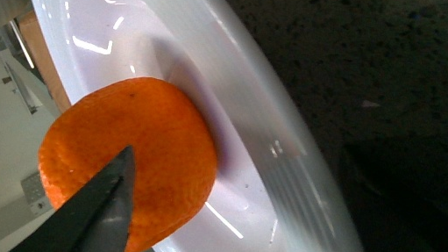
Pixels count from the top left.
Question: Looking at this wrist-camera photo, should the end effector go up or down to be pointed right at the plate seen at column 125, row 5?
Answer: up

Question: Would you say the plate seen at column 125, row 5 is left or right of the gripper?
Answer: left

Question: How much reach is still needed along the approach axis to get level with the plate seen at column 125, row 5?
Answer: around 2.9 inches

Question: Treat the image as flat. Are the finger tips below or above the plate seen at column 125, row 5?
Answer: below

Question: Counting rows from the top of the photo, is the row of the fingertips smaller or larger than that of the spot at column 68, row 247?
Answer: smaller

